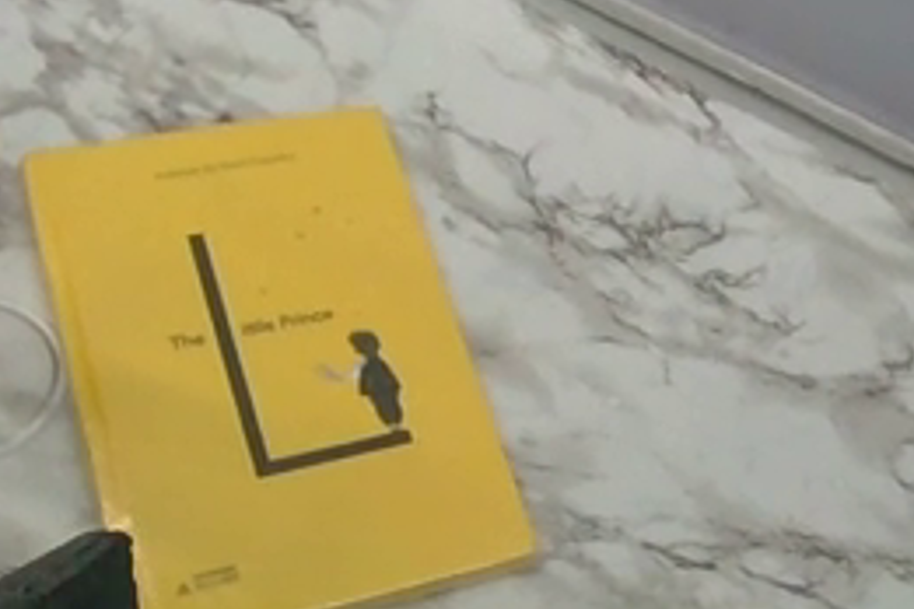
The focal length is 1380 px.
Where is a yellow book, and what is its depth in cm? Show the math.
Location: (292, 432)
Opposite edges: (77, 411), (453, 314)
Size in pixels = sqrt((453 - 77)^2 + (411 - 314)^2) = 388 px
Physical size: about 14.8 cm
Depth = focal length * physical size / size in pixels = 1380 * 14.8 / 388 = 52.6 cm
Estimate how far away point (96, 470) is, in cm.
49.6
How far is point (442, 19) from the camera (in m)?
0.65
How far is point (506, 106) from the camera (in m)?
0.64
